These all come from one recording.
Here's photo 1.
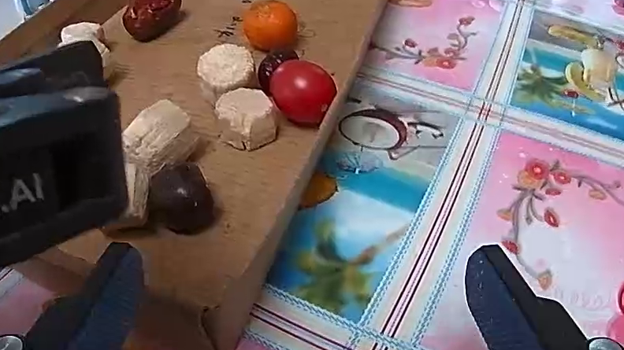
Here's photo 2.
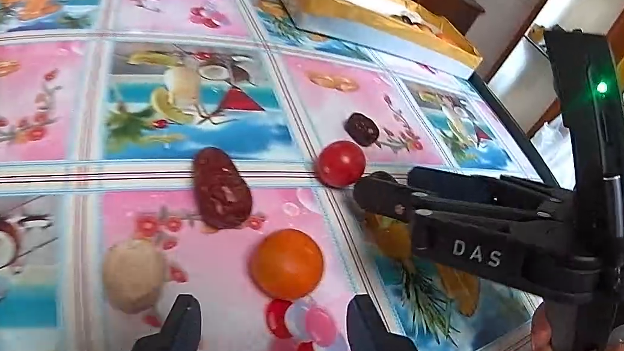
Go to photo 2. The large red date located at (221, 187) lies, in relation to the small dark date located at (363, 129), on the left side of it in the image.
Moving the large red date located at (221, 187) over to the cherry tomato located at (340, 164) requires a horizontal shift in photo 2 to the right.
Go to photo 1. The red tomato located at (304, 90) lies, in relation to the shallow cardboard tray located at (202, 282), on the right side of it in the image.
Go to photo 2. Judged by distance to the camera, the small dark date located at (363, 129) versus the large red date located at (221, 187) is farther.
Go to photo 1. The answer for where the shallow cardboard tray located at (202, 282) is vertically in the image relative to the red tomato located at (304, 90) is down.
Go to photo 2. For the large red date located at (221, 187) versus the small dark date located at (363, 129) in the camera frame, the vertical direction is down.
